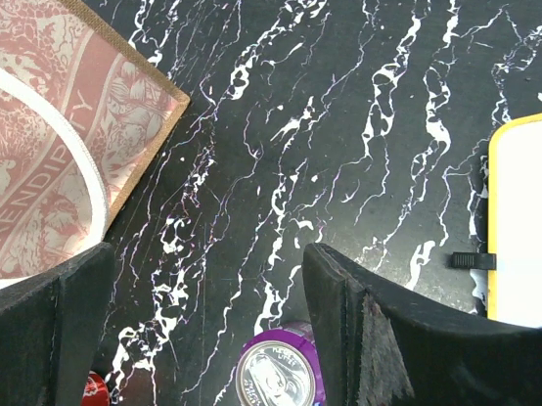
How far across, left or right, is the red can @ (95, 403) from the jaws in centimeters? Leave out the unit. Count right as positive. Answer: -13.0
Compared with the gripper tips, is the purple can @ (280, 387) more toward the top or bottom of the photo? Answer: bottom
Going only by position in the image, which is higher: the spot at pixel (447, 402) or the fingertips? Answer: the fingertips
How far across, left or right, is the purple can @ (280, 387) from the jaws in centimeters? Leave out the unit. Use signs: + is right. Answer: 4.1
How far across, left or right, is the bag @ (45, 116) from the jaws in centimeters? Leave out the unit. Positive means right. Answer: -11.8
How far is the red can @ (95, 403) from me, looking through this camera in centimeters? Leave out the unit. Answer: 39.2
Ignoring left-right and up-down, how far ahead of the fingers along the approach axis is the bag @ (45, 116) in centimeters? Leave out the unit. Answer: 13.7
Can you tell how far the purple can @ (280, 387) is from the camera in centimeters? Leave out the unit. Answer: 25.2
